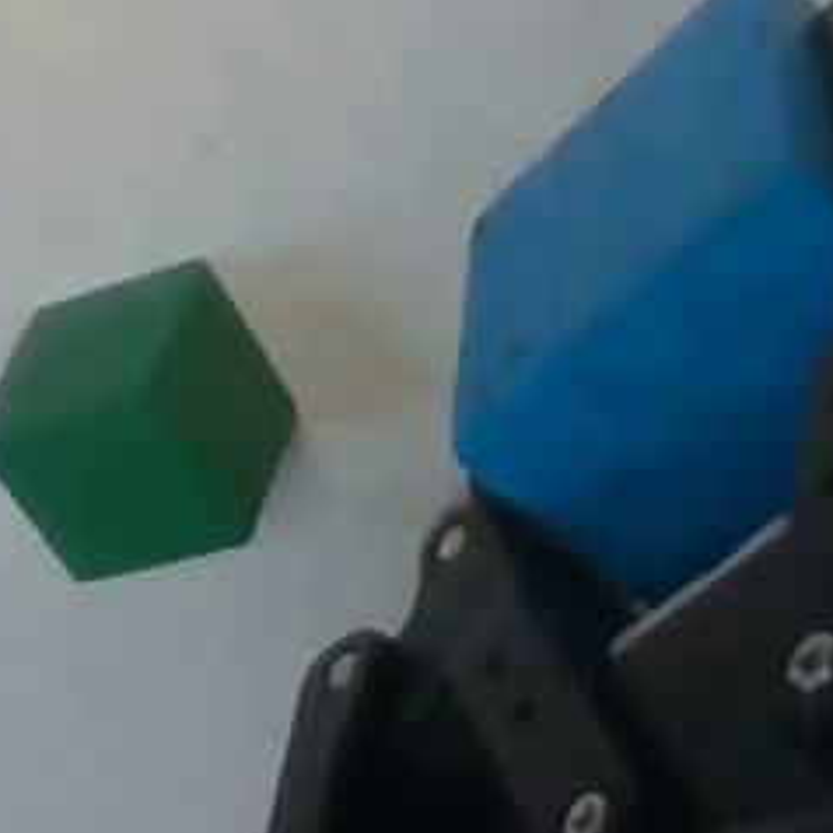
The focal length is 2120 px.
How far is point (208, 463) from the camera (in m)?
0.480
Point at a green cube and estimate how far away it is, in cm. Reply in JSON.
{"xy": [134, 425], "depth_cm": 46.8}
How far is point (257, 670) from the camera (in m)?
0.595
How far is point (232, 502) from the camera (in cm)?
48.6
